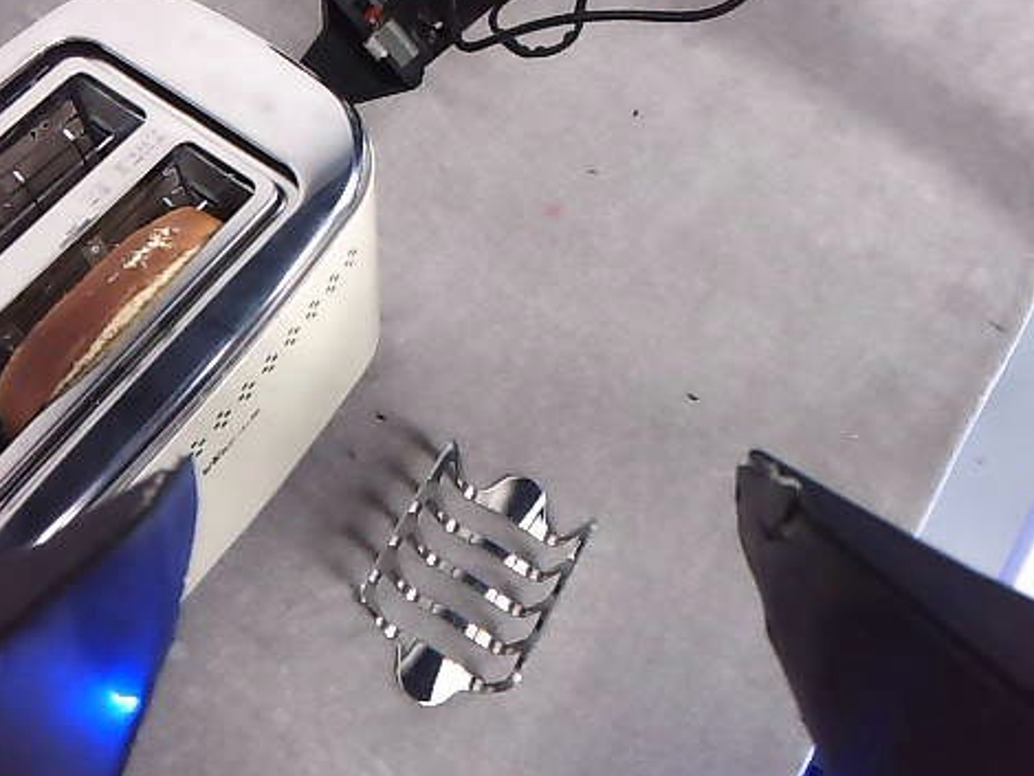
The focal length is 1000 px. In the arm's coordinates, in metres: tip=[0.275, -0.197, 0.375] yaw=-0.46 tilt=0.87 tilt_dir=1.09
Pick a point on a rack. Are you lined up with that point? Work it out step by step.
Rack: pixel (474, 566)
Where the gripper would land if lowered straight down: (460, 748)
Gap right in the image ≈ 0.007 m
Gap up in the image ≈ 0.079 m
Image right, in the arm's axes = (cos(yaw), sin(yaw)) = (cos(-0.46), sin(-0.46)) = (0.896, -0.444)
Image up, in the arm's axes = (-sin(yaw), cos(yaw)) = (0.444, 0.896)
Move = gap right · image right + gap up · image up = 0.007 · (0.896, -0.444) + 0.079 · (0.444, 0.896) = (0.041, 0.068) m
Goal = tip + move = (0.275, -0.197) + (0.041, 0.068) = (0.316, -0.129) m
Distance to move = √(0.041² + 0.068²) = 0.079 m
Lined up (within 0.02 m)? 0.079 ≥ 0.02, so no
